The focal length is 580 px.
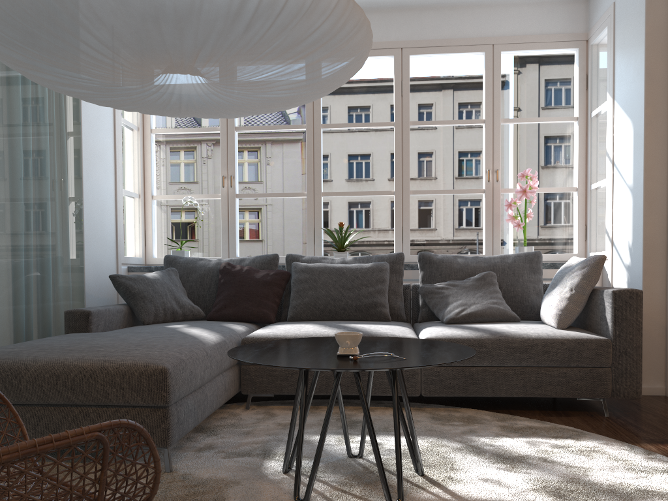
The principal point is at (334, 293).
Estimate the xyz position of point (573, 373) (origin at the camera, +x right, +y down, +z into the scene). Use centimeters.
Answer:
(121, 40, 292)

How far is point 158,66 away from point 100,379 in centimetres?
113

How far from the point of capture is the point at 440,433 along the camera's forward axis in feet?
8.55

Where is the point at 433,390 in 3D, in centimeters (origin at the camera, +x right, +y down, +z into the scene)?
(51, 50, 299)

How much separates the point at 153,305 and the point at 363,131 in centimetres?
5816

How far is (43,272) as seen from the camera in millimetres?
3281

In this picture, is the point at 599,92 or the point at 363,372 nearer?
the point at 363,372

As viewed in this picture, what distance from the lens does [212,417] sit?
116 inches

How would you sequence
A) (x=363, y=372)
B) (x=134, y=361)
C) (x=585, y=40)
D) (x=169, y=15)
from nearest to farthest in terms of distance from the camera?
(x=169, y=15) → (x=134, y=361) → (x=363, y=372) → (x=585, y=40)

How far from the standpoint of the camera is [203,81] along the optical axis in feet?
7.49

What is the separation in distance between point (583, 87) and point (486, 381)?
2660 mm

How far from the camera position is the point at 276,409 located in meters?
3.10

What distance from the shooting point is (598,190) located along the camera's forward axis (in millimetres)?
25806

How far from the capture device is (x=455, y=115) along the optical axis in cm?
5602

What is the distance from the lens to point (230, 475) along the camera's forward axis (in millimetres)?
2071

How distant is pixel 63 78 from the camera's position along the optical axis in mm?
2136

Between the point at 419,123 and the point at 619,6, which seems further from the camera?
the point at 419,123

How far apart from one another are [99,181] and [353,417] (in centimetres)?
243

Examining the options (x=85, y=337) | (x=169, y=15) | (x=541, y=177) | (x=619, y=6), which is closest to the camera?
(x=169, y=15)

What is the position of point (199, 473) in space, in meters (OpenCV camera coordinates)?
(-0.49, 0.65, 2.10)

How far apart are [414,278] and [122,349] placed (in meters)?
2.36

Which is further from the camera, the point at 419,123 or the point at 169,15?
the point at 419,123

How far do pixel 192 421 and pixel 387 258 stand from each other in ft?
6.53
